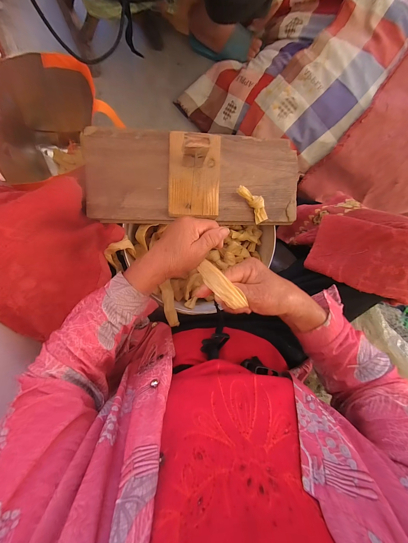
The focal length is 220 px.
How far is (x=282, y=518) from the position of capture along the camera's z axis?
0.552ft

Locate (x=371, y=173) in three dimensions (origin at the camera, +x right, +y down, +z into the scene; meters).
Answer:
(0.443, -0.259, 0.578)

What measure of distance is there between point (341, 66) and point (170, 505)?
2.706ft

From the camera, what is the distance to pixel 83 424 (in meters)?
0.231

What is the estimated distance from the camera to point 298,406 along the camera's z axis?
262 millimetres

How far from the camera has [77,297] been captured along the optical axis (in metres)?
0.328

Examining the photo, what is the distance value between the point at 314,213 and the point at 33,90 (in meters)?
0.646

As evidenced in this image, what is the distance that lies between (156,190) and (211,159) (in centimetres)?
11.3

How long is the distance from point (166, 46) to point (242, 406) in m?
0.952

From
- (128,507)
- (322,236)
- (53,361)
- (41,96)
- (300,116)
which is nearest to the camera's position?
(128,507)

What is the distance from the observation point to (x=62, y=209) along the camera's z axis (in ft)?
1.023

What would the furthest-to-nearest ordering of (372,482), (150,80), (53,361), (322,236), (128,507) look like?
1. (150,80)
2. (322,236)
3. (53,361)
4. (372,482)
5. (128,507)

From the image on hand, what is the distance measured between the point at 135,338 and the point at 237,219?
0.935ft

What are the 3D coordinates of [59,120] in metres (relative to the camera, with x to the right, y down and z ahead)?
(-0.356, -0.372, 0.537)

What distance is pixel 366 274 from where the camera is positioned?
36.2 cm

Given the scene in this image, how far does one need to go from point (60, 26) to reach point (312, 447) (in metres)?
1.111

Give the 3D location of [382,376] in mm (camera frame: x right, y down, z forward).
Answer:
(238, 140, 292)

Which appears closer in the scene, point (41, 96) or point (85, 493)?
point (85, 493)

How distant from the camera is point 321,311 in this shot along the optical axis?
28.8cm

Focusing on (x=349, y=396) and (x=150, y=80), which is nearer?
(x=349, y=396)

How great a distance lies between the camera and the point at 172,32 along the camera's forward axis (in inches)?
25.78

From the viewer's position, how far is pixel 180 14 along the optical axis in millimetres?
619

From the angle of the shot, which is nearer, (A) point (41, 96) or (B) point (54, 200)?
(B) point (54, 200)
